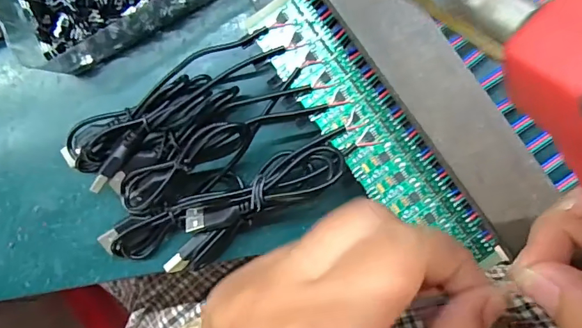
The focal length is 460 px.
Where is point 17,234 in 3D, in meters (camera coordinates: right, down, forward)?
(-0.154, 0.040, 0.268)

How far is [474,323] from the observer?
146 mm

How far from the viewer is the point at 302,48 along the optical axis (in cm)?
22.5

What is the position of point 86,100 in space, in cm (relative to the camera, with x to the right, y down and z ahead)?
(-11.4, -3.5, 26.3)

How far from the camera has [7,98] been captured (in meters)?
0.27

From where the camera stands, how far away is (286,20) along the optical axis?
0.742 ft

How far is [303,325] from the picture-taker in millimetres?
118

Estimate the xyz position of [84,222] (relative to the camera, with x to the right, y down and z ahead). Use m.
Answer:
(-0.115, 0.033, 0.263)

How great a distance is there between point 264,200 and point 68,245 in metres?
0.12

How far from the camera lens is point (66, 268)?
265 millimetres

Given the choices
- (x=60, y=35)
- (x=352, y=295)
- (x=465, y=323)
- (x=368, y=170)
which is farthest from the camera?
(x=60, y=35)

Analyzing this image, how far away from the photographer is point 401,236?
0.456 feet

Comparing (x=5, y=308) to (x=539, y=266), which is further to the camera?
(x=5, y=308)

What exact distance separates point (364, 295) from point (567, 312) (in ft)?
0.22

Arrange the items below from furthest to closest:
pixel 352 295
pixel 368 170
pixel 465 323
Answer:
1. pixel 368 170
2. pixel 465 323
3. pixel 352 295

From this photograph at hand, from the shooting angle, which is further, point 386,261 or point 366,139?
point 366,139

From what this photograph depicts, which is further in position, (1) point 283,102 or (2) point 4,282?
(2) point 4,282

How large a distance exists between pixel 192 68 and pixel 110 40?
44 millimetres

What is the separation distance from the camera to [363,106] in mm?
222

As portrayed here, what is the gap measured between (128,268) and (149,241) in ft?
0.07

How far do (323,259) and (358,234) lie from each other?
14 mm

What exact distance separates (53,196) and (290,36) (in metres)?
0.16

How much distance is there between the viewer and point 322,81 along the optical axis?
8.80 inches
